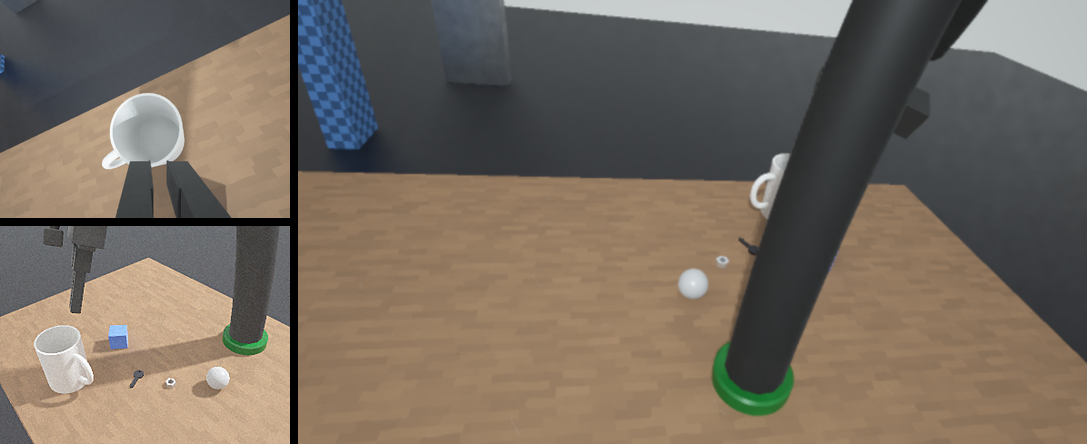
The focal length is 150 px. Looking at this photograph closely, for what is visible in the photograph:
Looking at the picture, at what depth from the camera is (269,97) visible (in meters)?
0.22

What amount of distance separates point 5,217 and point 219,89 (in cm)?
45.5

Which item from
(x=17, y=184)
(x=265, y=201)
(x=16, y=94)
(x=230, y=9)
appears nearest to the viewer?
(x=265, y=201)

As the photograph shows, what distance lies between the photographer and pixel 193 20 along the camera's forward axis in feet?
3.53

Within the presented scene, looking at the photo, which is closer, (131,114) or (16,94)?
(131,114)

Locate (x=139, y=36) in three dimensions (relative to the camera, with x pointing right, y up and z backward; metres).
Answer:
(-0.039, 0.583, -1.164)

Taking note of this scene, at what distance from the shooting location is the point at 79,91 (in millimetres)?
1152

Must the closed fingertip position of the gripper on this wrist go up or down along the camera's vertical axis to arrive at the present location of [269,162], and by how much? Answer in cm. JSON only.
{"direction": "down", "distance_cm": 2.7}

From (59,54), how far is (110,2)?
0.70 metres

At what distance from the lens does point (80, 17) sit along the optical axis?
1.45 metres

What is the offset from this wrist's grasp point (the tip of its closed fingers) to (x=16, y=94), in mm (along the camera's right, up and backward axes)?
(-1204, 184, -1246)

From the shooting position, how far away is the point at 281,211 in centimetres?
17.6

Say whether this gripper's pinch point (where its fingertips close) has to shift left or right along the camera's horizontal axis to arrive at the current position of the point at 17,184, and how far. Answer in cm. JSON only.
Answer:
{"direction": "left", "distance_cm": 26.2}

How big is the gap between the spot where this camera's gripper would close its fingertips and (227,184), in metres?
0.15

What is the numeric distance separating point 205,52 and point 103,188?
996mm

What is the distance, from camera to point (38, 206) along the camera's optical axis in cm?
26.3

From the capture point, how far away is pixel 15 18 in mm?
1806

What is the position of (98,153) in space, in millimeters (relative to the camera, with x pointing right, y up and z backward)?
(-84, -81, -264)

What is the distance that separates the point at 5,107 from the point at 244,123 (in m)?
1.81

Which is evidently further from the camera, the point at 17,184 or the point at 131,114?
the point at 17,184

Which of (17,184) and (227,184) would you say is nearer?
(227,184)

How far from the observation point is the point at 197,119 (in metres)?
0.24

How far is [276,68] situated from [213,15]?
1049mm

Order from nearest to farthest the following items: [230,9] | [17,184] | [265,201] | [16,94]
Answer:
[265,201], [17,184], [230,9], [16,94]

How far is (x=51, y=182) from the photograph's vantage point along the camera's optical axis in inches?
10.67

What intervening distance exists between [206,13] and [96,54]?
90.9cm

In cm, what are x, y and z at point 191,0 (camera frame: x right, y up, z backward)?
(36.6, 84.8, -113.8)
